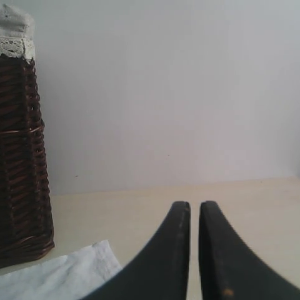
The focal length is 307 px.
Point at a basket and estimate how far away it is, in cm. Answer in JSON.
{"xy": [16, 157], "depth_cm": 45.5}
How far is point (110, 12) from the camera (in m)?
0.622
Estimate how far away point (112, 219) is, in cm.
63.0
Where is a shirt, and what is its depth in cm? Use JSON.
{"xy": [57, 275], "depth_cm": 46.8}
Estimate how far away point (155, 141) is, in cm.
73.3
